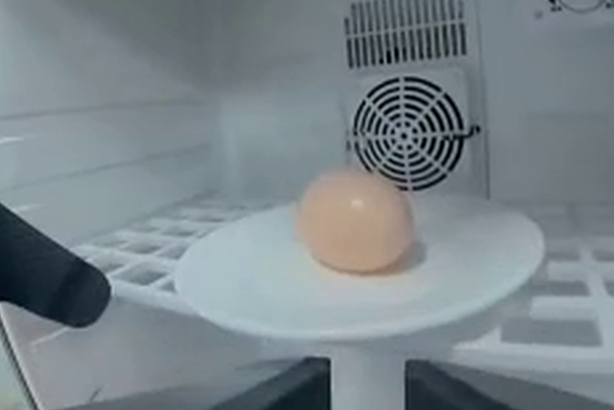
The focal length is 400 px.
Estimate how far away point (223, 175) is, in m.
0.348
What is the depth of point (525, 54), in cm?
24.3
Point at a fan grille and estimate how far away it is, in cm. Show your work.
Pixel: (403, 130)
Edge pixels: (360, 100), (459, 161)
Apparent size = √((459 − 360)² + (161 − 100)²) = 116 px
Physical size ≈ 8.2 cm
Distance = focal length × physical size / apparent size = 400 × 8.2 / 116 = 28.3 cm
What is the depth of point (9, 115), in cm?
18.2
